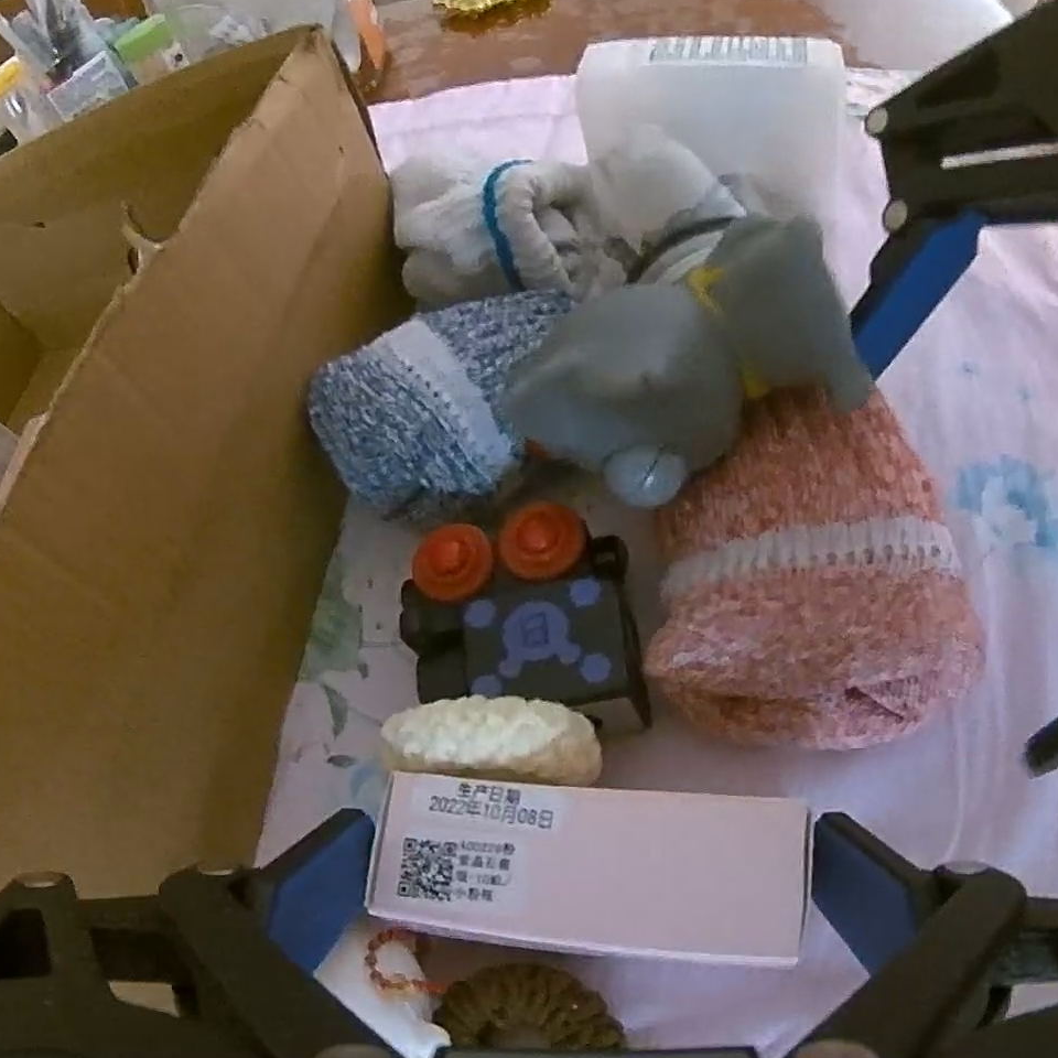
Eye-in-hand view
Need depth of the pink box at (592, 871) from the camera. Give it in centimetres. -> 13.9 centimetres.
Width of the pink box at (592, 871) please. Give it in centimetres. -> 3.0 centimetres.
